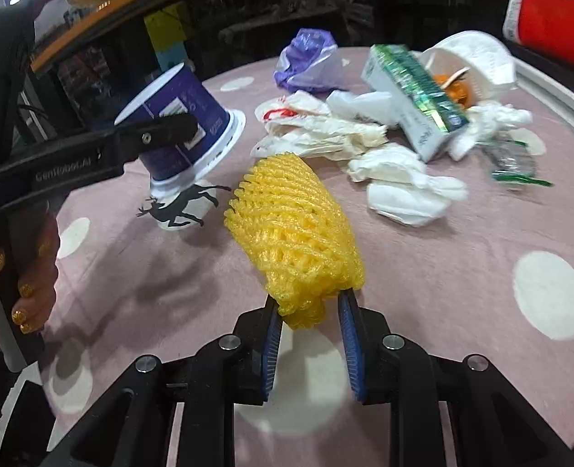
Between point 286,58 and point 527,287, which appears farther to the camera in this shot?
point 286,58

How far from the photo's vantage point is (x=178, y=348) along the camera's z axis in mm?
171

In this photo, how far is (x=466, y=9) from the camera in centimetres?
74.6

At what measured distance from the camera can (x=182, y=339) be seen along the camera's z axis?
0.175m

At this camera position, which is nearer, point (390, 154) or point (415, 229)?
point (415, 229)

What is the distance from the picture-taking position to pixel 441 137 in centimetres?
19.5

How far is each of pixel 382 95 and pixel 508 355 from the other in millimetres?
222

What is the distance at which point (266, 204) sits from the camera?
139 millimetres

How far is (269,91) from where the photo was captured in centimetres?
41.9

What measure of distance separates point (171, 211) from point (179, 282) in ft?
0.293

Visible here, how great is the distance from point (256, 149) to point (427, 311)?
0.689ft

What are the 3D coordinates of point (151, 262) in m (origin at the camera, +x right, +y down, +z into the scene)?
(-0.121, 0.026, 0.229)

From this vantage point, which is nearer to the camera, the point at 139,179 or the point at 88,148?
the point at 88,148

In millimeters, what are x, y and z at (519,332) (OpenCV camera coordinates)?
(138, 63, 119)

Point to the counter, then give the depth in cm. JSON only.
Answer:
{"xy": [448, 291], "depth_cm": 15.2}

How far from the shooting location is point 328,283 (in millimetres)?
112

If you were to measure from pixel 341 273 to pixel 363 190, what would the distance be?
0.426ft

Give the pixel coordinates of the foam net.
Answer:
[294,240]

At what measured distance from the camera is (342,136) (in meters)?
0.226
